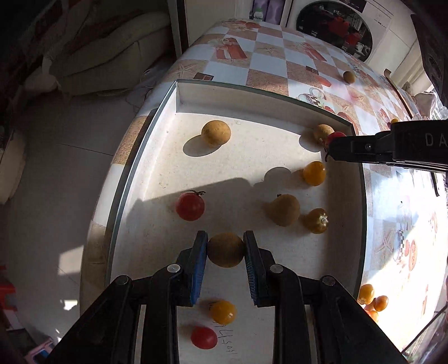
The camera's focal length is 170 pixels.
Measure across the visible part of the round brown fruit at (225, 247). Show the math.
Physical size ≈ 2.5 cm
Endpoints: (225, 232), (225, 268)
Apparent size = 268 − 232 = 36 px
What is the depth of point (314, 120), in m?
0.17
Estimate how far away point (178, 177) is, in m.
0.16
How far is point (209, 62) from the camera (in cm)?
21.5
